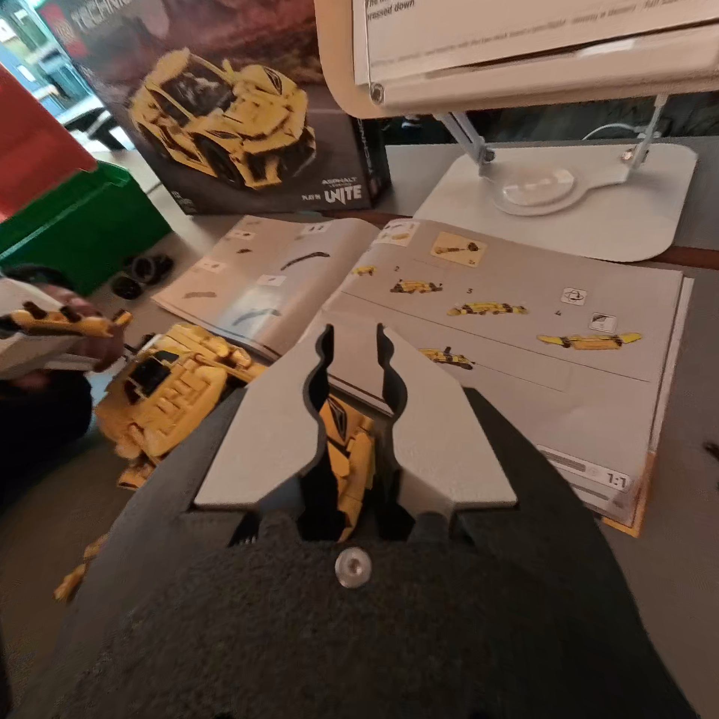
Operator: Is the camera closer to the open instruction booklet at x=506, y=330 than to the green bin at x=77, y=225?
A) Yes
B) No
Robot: A) Yes
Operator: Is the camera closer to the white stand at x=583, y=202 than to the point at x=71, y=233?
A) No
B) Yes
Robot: B) Yes
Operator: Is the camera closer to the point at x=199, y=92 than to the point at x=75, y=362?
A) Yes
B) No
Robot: B) No
